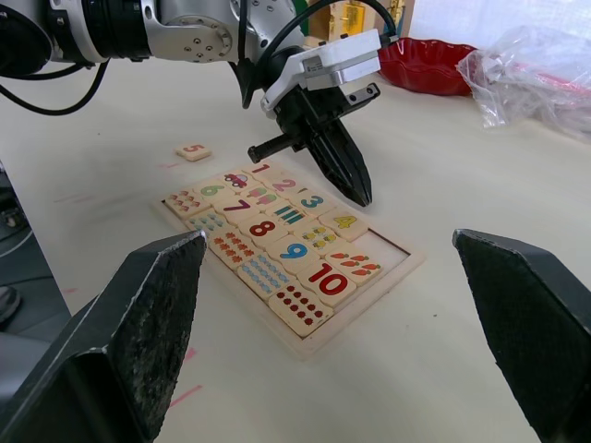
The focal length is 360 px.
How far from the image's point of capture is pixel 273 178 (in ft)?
1.145

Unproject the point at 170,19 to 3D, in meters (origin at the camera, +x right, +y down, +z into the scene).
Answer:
(-0.093, -0.154, 0.271)

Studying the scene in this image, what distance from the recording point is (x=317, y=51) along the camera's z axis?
22.8 cm

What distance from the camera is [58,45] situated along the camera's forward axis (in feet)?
0.896

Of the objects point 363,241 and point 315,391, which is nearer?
point 315,391

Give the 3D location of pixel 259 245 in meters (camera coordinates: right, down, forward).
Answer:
(-0.025, 0.019, 0.276)

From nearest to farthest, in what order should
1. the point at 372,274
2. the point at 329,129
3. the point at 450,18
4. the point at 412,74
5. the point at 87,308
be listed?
the point at 87,308, the point at 372,274, the point at 329,129, the point at 412,74, the point at 450,18

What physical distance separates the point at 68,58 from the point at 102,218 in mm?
131

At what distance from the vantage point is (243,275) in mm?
252

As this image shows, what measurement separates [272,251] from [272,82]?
0.445 ft

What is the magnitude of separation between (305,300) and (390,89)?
0.446 m

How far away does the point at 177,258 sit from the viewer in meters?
0.083

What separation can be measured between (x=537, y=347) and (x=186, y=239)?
0.263ft

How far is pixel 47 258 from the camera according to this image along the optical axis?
265 mm

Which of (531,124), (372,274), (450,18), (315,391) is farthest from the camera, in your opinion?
(450,18)

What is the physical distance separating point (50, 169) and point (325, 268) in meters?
0.304

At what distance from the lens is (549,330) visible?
6.5 cm

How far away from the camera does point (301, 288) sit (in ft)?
0.797

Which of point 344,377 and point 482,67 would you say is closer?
point 344,377

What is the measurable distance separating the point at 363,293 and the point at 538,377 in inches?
6.89

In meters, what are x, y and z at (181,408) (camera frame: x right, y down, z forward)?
(-0.057, 0.096, 0.184)

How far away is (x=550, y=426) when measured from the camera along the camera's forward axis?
0.066 m

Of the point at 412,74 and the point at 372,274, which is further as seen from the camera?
the point at 412,74
